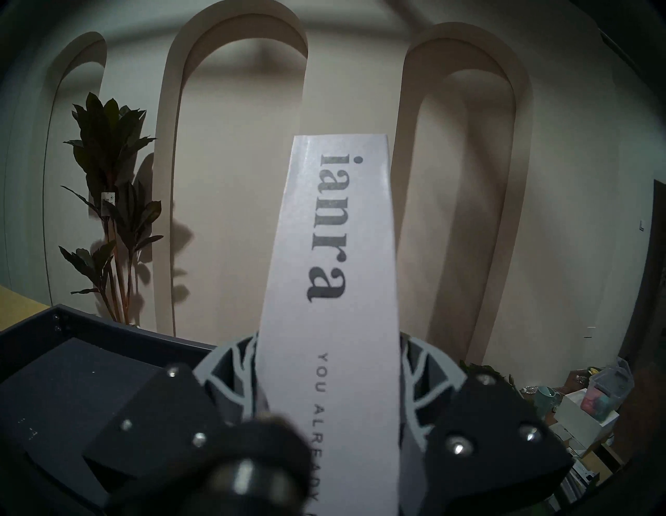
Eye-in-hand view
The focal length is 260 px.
Camera-to-point at <115, 212> range?
119 cm
Camera-to-point at <347, 113> range?
122 cm
Camera-to-point at <208, 178> range?
148 cm
